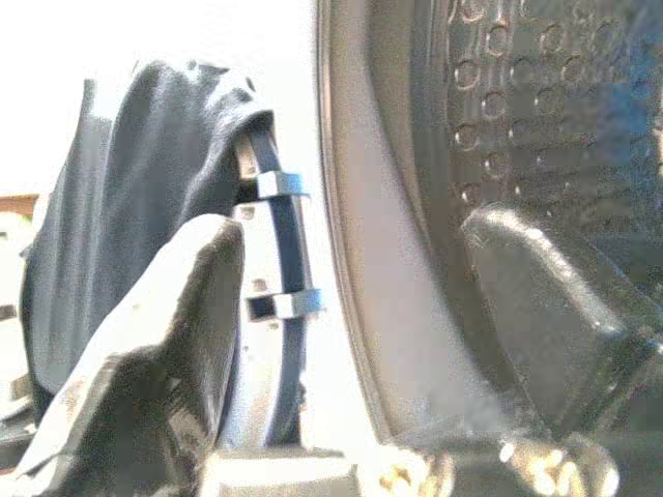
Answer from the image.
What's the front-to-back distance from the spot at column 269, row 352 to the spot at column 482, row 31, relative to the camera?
The gap is 0.061 m.
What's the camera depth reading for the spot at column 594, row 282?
0.064 m, roughly.
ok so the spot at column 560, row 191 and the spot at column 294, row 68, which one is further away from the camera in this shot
The farther one is the spot at column 560, row 191.
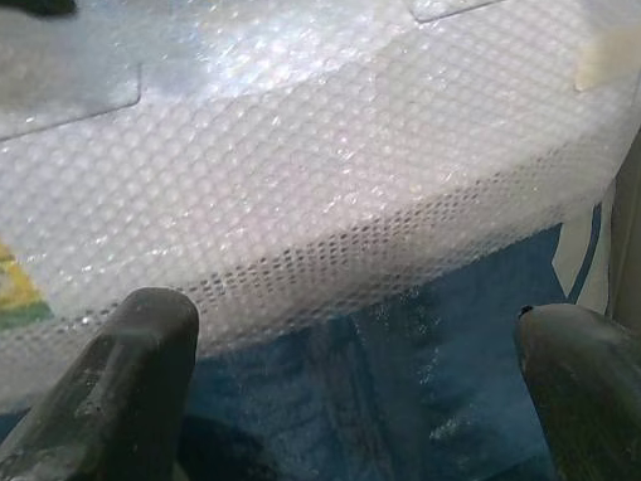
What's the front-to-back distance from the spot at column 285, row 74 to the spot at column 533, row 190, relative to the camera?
The gap is 0.116 m.
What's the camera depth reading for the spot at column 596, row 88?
0.339 m, roughly.
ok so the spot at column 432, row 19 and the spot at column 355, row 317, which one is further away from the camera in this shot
The farther one is the spot at column 355, row 317.
